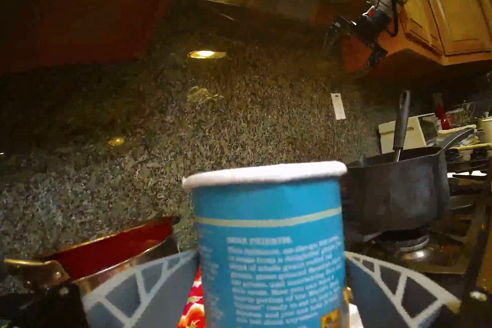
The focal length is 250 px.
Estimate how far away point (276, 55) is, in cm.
80.6
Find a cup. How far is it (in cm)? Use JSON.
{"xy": [270, 305], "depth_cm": 9.0}
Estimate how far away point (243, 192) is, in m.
0.092
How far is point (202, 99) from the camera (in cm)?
62.2
